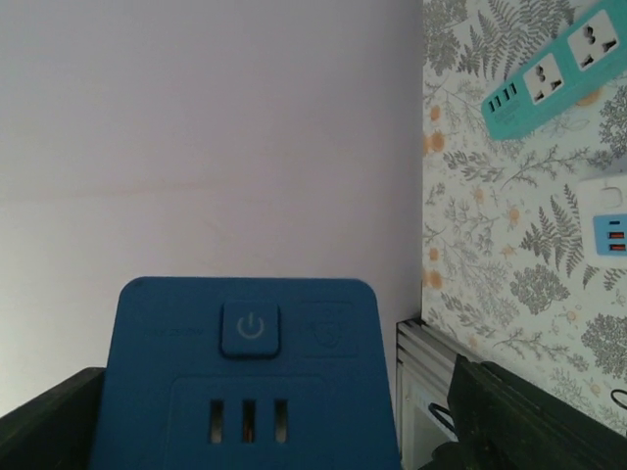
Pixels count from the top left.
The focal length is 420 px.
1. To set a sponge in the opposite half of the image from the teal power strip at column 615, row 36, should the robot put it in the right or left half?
Left
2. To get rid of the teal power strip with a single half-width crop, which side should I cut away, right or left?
Right
